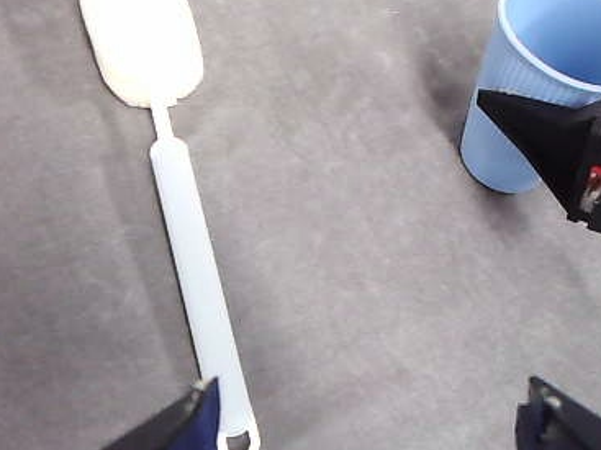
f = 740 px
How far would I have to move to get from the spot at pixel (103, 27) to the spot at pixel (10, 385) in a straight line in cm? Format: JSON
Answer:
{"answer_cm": 17.7}
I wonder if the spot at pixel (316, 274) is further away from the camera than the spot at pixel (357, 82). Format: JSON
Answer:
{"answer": false}
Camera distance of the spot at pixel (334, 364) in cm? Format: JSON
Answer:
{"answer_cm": 37.5}
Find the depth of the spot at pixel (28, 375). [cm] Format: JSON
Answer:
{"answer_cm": 34.3}
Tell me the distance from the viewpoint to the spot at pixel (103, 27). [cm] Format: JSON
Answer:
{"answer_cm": 38.4}
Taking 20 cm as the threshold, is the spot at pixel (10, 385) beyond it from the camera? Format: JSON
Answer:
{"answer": true}
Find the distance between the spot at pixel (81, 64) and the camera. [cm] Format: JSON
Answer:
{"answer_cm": 43.5}
